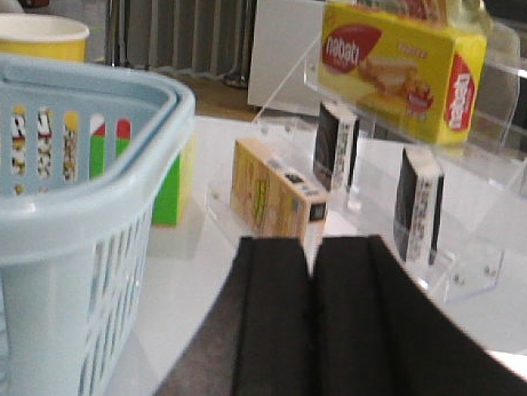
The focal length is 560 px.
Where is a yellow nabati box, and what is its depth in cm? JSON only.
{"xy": [404, 70], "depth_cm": 50.0}
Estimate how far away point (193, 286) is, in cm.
49.4
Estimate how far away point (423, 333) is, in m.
0.080
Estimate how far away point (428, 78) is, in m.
0.476
